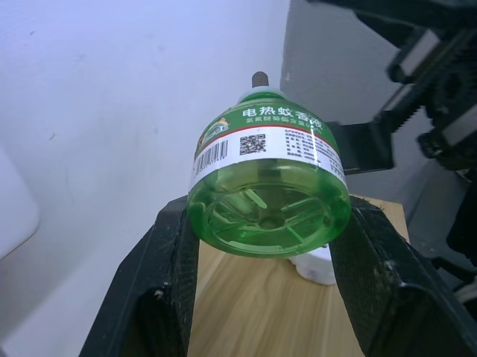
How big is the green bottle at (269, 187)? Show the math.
Real size: about 4.7 cm
Edge pixels: (206, 129), (328, 241)
Size in the image = sqrt((328 - 206)^2 + (241 - 129)^2) = 166 px
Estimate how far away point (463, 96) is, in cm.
9.9
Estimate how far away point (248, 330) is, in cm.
29.0
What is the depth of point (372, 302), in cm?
6.5
